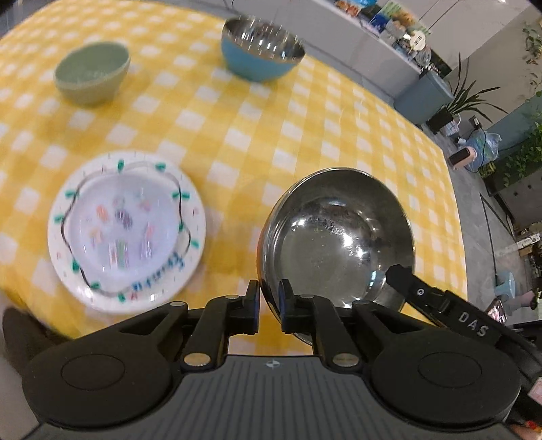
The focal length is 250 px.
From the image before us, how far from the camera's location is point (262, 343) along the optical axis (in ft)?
0.679

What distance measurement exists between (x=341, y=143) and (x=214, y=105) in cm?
18.8

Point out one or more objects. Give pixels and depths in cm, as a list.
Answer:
- small pale green bowl [92,73]: 20.3 cm
- yellow-and-white checked tablecloth [305,135]: 32.2 cm

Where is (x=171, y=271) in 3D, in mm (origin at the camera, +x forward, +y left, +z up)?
(185, 79, -37)

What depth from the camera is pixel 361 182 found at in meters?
0.174

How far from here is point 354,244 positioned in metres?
0.187

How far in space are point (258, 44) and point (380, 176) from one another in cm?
27.5

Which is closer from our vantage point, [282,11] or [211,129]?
[211,129]

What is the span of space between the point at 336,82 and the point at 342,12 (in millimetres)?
1206

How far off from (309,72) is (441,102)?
1255 mm

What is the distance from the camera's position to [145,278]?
0.572 feet

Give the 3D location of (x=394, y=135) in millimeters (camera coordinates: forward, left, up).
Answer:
(440, -240, 175)

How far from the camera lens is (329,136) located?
0.345 m

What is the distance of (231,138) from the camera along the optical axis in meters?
0.271

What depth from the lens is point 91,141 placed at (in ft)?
0.651

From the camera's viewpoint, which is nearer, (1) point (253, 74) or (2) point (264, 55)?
(2) point (264, 55)

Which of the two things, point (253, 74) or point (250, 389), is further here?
point (253, 74)

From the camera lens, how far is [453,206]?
1.524 ft
